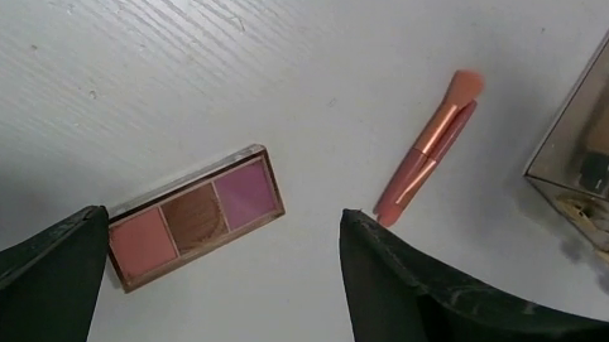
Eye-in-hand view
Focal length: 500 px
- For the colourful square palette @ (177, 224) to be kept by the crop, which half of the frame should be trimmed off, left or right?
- Right.
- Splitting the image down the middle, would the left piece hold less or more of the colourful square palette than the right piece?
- More.
